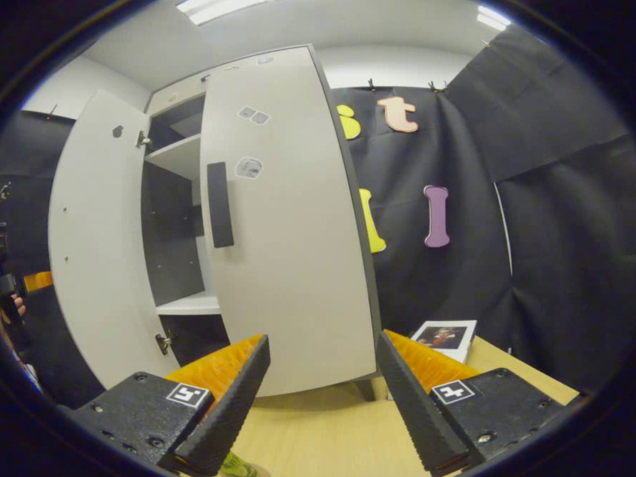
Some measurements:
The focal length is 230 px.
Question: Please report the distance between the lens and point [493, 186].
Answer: 79.7 centimetres.

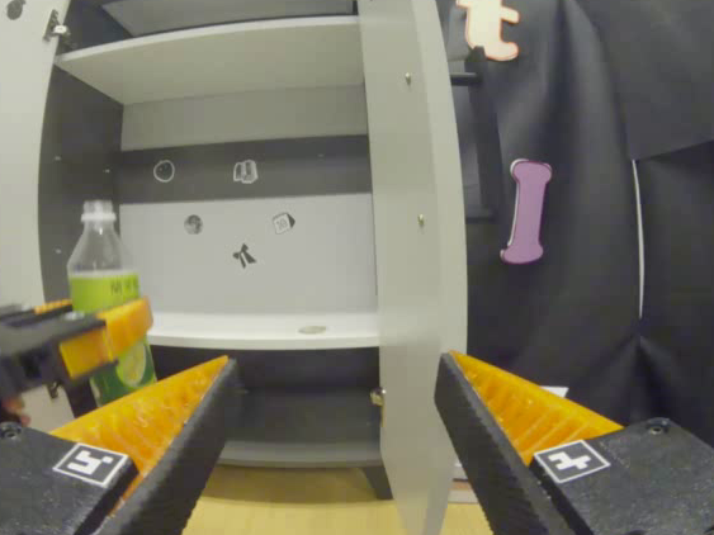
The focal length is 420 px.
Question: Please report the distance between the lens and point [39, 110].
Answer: 40.6 centimetres.

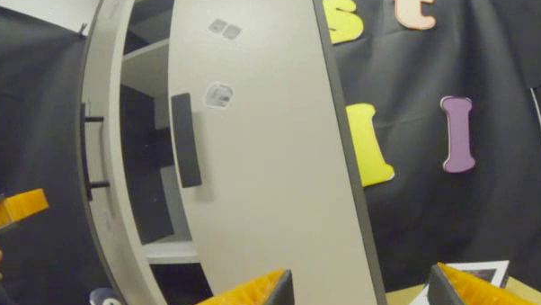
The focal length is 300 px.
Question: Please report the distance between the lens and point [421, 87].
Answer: 85.6 centimetres.

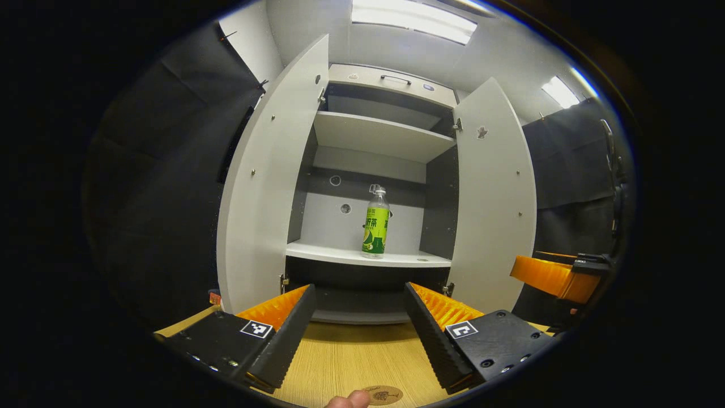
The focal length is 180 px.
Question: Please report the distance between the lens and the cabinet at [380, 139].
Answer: 59.7 centimetres.

